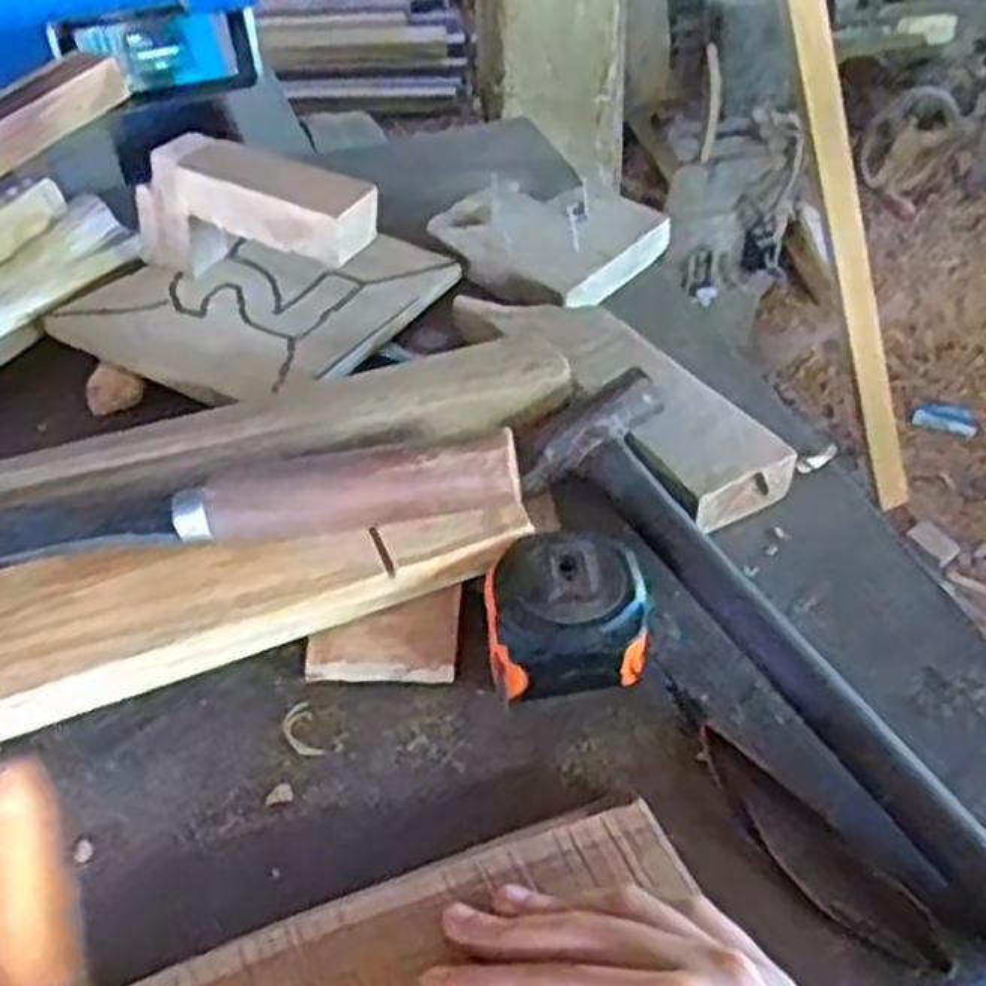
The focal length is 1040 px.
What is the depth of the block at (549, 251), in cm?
64.1
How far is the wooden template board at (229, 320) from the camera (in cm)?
58.1
